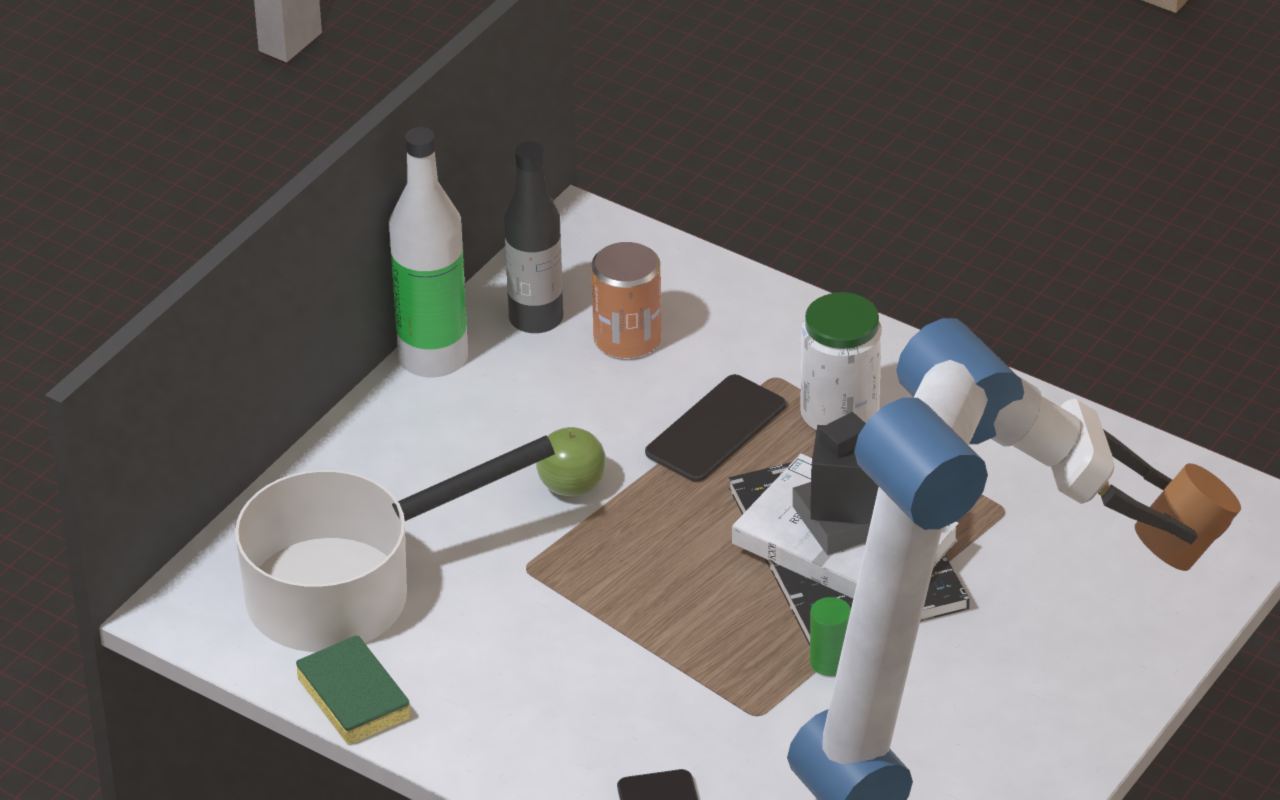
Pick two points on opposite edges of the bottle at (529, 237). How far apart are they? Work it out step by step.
True size ~ 5.9 cm
Edges: (505, 238), (560, 236)
Size in the image = sqrt((560 - 505)**2 + (238 - 236)**2) = 55 px
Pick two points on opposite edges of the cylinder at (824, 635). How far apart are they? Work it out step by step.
True size ~ 8.0 cm
Edges: (817, 672), (833, 597)
Size in the image = sqrt((833 - 817)**2 + (672 - 597)**2) = 77 px
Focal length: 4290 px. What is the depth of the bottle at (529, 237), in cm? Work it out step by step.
Distance = focal length * true size / size in the image = 4290 * 5.9 / 55 = 460.2 cm
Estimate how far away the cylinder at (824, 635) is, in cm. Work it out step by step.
Distance = focal length * true size / size in the image = 4290 * 8.0 / 77 = 445.7 cm
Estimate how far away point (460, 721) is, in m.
4.232
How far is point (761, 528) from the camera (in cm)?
437.0
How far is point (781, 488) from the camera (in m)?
4.414
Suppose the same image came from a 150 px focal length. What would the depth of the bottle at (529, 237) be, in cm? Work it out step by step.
Distance = focal length * true size / size in the image = 150 * 5.9 / 55 = 16.1 cm
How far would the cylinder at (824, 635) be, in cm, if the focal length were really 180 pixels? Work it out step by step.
Distance = focal length * true size / size in the image = 180 * 8.0 / 77 = 18.7 cm
